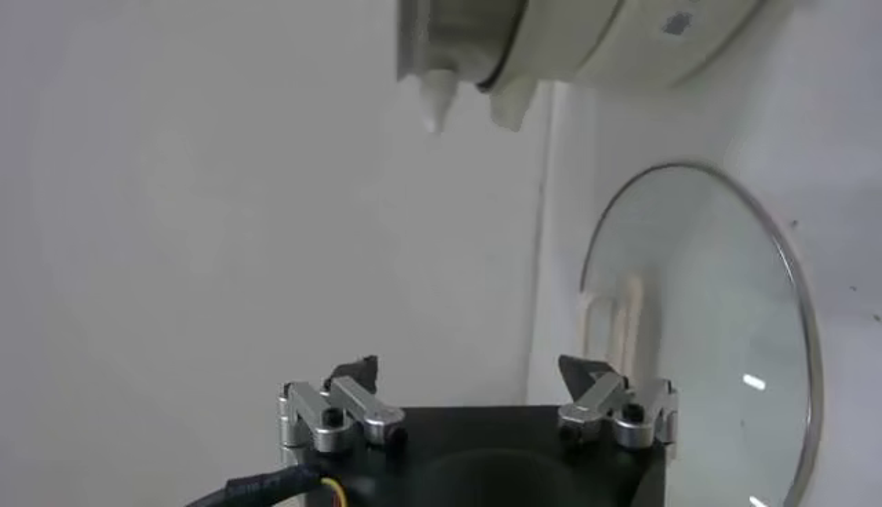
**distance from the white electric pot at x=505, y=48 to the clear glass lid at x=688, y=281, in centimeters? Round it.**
21 cm

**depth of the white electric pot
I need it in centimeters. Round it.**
29 cm

